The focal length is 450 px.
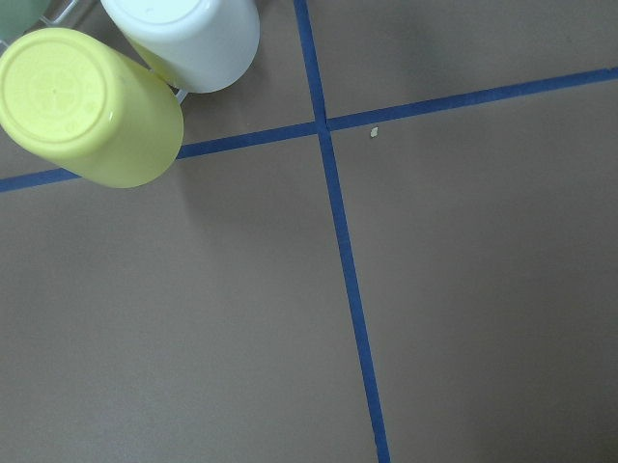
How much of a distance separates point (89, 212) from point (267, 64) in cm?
18.2

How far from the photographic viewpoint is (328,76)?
0.35 meters

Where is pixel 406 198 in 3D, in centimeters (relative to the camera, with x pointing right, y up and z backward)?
(7.7, 2.9, -35.9)

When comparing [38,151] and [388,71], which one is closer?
[38,151]

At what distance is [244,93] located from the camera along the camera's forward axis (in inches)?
13.84

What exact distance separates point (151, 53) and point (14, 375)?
11.49 inches

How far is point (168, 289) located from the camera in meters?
0.36

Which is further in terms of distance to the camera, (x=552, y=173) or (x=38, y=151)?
(x=552, y=173)

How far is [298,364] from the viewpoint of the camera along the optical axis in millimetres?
364

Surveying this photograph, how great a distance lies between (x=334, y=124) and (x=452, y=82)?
0.10m

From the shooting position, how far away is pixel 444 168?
14.12 inches

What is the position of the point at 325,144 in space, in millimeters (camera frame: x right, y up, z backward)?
(13, 71, -355)

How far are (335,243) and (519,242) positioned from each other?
150mm

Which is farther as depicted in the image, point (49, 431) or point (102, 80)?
point (49, 431)

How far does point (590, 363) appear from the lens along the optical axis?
1.216ft

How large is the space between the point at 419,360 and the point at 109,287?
25.6cm

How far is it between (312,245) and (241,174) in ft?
0.26

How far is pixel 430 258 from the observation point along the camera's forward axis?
36.2 cm

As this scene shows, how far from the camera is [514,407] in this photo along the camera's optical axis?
37.1 cm

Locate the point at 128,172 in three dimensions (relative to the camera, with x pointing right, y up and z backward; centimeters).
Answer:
(-9.9, 3.4, -24.7)

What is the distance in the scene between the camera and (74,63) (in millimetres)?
193
